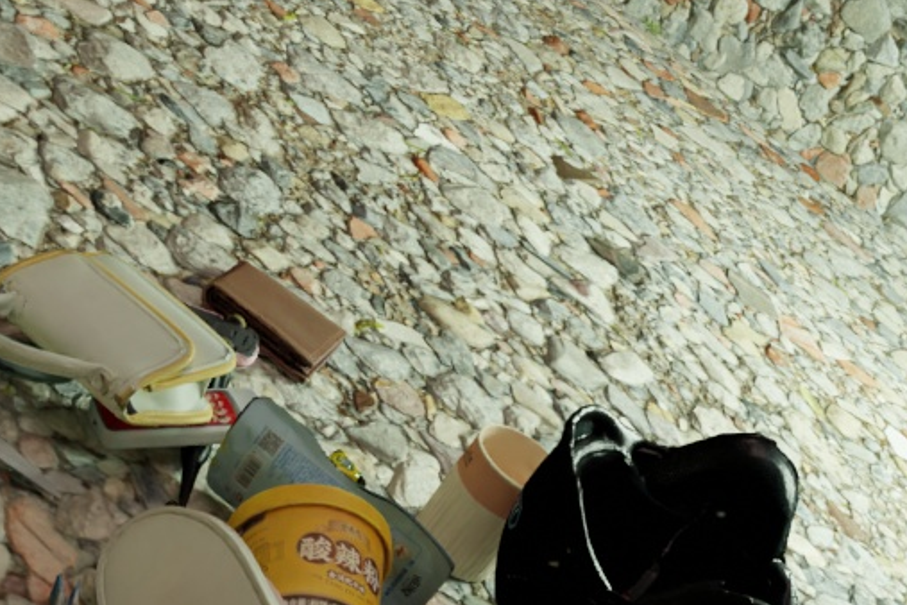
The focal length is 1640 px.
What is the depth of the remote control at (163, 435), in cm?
123.5
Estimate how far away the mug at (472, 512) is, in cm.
134.4
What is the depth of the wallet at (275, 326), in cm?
145.3
